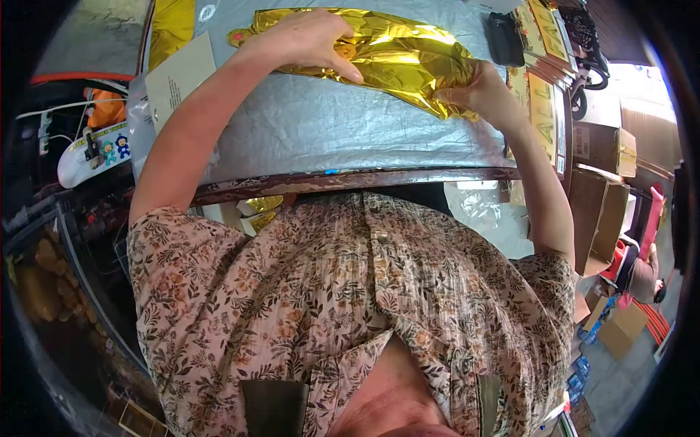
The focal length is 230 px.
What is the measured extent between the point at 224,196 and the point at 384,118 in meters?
0.28

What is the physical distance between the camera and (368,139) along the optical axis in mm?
310

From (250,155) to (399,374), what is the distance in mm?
340

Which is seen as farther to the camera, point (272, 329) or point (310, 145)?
point (310, 145)

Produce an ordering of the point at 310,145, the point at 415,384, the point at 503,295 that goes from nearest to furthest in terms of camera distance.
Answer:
the point at 415,384 → the point at 503,295 → the point at 310,145

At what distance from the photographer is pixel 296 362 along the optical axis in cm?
15.0

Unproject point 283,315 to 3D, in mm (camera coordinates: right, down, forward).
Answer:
(-55, 86, 181)

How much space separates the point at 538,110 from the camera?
0.26 m

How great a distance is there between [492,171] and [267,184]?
0.36m

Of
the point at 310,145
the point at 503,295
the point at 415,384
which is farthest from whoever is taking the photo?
the point at 310,145

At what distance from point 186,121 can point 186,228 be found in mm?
109

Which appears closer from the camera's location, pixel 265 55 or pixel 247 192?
pixel 265 55

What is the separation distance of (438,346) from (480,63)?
0.33 meters

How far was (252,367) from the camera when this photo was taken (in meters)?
0.14

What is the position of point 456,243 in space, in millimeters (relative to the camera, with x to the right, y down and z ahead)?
(163, 38, 300)

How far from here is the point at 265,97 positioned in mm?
289

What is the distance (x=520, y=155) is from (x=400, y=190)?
1.021 ft

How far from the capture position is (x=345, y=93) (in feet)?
0.95

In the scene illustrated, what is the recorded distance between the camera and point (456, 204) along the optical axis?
110.5 cm

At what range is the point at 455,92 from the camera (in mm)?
243

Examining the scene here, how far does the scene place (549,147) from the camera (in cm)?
27.5

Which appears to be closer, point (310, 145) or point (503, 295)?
point (503, 295)

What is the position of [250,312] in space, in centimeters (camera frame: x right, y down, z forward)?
(-9.2, 9.3, 19.1)
